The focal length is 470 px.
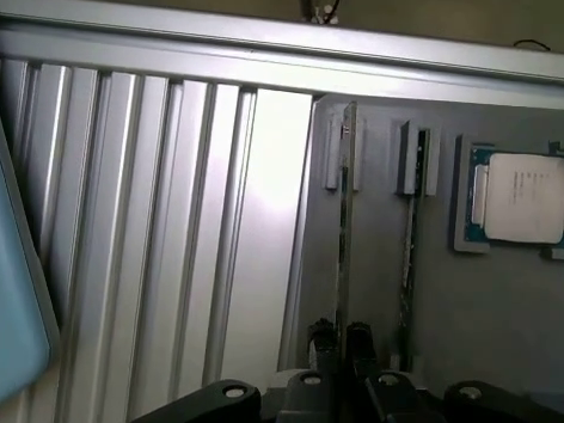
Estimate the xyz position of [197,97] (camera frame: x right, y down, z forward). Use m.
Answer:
(-0.045, -0.061, 0.252)

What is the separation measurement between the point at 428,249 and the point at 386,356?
59 mm

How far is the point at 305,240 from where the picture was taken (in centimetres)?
24.5

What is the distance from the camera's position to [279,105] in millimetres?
249

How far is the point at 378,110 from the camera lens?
240 millimetres

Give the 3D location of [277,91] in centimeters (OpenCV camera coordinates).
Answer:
(-0.2, -6.4, 24.9)

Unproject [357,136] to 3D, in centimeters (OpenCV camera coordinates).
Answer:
(3.9, -3.8, 24.0)

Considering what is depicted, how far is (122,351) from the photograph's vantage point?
25.5 centimetres

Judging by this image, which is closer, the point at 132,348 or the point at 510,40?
the point at 132,348

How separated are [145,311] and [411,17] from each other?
40.22 inches

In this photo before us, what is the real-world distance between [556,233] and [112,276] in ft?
0.742

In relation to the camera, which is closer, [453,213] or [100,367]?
[453,213]

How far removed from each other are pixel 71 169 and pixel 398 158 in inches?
6.84

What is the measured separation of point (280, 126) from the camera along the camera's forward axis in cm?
24.9

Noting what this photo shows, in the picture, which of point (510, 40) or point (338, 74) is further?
point (510, 40)

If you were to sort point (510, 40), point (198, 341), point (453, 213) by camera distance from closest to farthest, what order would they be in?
1. point (453, 213)
2. point (198, 341)
3. point (510, 40)

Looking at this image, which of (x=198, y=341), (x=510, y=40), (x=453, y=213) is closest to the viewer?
(x=453, y=213)

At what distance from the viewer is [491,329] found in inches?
9.27

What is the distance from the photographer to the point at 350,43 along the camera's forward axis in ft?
0.804

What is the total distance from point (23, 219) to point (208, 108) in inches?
4.21

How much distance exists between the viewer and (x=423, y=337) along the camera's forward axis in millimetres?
239

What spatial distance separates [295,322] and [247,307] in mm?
26

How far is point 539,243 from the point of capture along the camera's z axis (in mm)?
223
